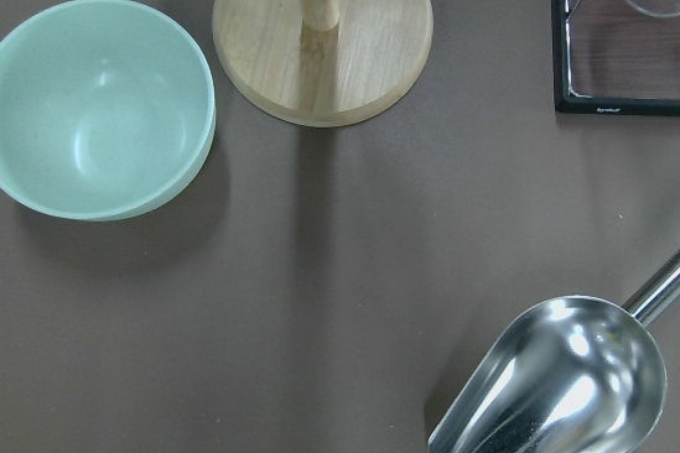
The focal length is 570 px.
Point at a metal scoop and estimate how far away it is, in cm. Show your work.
Pixel: (556, 409)
Opposite edges: (544, 301), (663, 404)
Size in the image = sqrt((663 - 544)^2 + (404 - 301)^2) = 157 px
True size ≈ 8.7 cm
Distance from the camera = focal length * true size / size in the image = 570 * 8.7 / 157 = 31.6 cm
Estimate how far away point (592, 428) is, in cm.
33.1
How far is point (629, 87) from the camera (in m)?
0.40
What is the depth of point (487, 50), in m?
0.40
